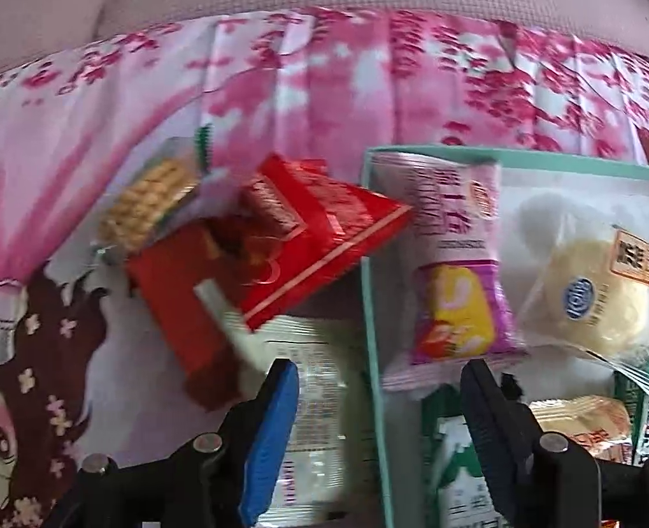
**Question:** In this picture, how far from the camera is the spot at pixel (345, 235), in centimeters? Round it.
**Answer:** Roughly 14 centimeters.

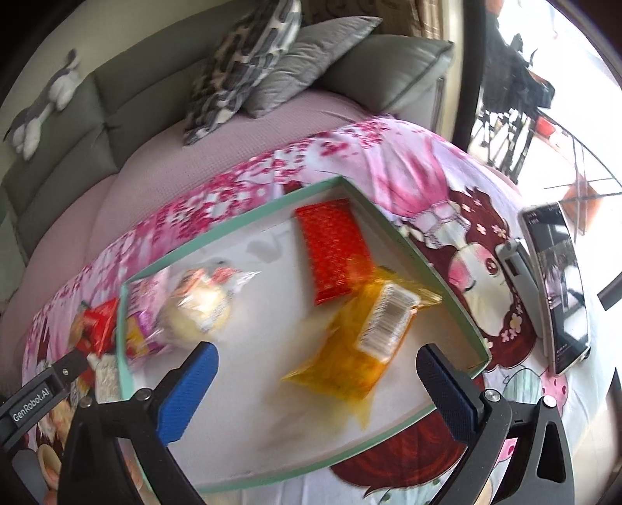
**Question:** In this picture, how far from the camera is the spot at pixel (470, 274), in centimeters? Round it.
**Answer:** Roughly 19 centimeters.

